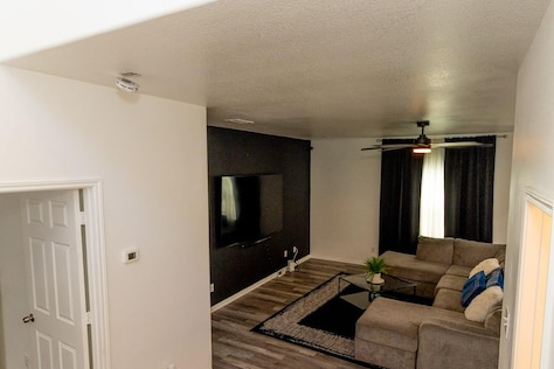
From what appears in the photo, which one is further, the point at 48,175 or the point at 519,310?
the point at 48,175

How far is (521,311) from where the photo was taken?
1.52 metres

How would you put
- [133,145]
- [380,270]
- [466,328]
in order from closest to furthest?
[133,145] → [466,328] → [380,270]

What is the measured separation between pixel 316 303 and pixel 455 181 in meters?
3.26

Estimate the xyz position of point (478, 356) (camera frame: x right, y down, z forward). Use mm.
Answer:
(1815, 1556, 3237)

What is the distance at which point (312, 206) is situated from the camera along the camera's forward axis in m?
8.05

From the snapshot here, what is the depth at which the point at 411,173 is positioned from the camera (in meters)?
6.78

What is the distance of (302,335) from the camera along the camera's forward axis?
4377mm

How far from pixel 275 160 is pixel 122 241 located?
4.19m

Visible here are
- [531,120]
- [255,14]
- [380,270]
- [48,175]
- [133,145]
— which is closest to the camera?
[255,14]

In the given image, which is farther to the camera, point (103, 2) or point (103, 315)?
point (103, 315)

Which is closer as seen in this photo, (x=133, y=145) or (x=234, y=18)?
(x=234, y=18)

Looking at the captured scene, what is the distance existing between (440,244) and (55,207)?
5.58 m

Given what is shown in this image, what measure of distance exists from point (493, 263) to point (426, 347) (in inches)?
62.2

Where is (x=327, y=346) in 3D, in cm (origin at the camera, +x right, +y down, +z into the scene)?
(59, 187, 414)

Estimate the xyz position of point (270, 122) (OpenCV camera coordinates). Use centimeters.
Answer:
(-8, -76, 459)

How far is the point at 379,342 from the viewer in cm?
372

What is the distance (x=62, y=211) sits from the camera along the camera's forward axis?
250 cm

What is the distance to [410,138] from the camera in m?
6.82

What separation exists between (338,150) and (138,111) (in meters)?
5.52

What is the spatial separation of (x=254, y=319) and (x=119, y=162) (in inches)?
123

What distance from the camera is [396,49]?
1667 millimetres

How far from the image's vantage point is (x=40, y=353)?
284cm
